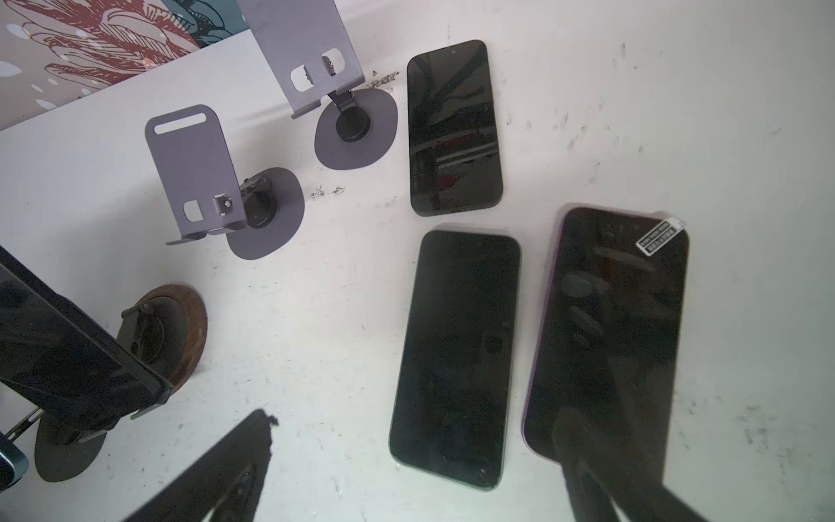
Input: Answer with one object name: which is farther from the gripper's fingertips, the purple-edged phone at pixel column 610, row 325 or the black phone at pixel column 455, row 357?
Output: the purple-edged phone
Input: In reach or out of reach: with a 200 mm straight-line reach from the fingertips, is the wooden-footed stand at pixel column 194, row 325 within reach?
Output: nope
